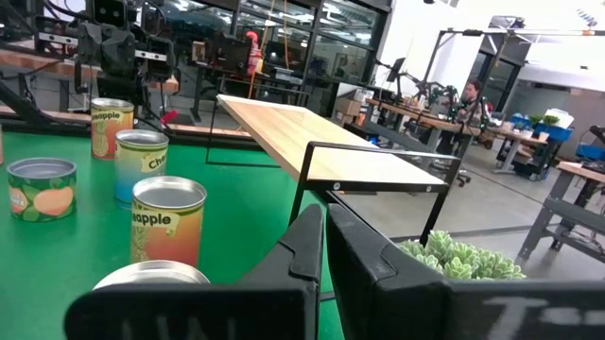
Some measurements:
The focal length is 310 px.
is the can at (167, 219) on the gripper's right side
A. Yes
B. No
B
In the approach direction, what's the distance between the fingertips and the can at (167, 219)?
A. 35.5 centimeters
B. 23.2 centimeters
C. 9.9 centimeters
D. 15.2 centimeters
D
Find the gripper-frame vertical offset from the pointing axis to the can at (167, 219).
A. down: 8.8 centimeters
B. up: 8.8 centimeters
A
